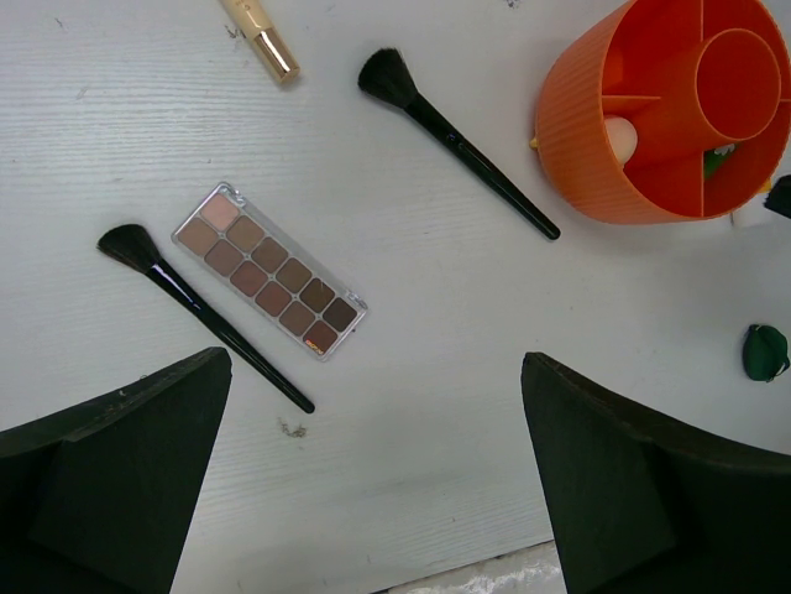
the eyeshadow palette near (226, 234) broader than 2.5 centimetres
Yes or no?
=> yes
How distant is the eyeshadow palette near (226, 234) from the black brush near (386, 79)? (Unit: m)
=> The segment joining the black brush near (386, 79) and the eyeshadow palette near (226, 234) has a length of 0.148 metres.
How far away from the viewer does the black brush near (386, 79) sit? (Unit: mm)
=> Seen from the camera, the black brush near (386, 79) lies at a depth of 323 millimetres.
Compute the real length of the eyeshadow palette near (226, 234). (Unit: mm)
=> The true length of the eyeshadow palette near (226, 234), not its pixel size, is 130 millimetres.
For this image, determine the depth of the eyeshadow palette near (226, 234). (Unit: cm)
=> The depth of the eyeshadow palette near (226, 234) is 31.6 centimetres.
